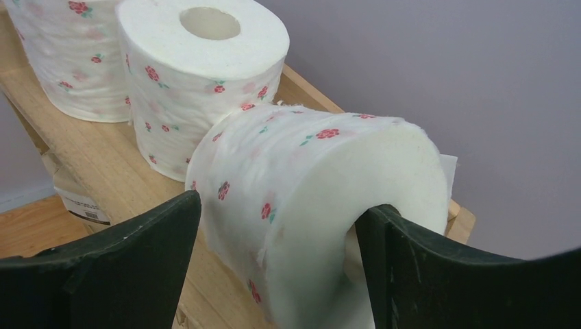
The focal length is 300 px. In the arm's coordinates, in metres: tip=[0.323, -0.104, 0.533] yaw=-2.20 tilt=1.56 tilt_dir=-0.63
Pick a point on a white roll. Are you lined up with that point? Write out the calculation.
White roll: at (204, 47)
Spot straight below the gripper: (275, 198)
Offset right in the image ≈ -0.051 m
Offset up in the image ≈ 0.084 m
Image right, in the arm's axes = (cos(yaw), sin(yaw)) = (cos(-2.20), sin(-2.20)) = (-0.589, -0.808)
Image up, in the arm's axes = (-sin(yaw), cos(yaw)) = (0.808, -0.589)
Move = offset right · image right + offset up · image up = -0.051 · (-0.589, -0.808) + 0.084 · (0.808, -0.589) = (0.098, -0.008) m
New position = tip + move = (0.323, -0.104) + (0.098, -0.008) = (0.421, -0.112) m
Distance to move = √(0.098² + (-0.008)²) = 0.098 m
Lined up (within 0.02 m)? 0.098 ≥ 0.02, so no
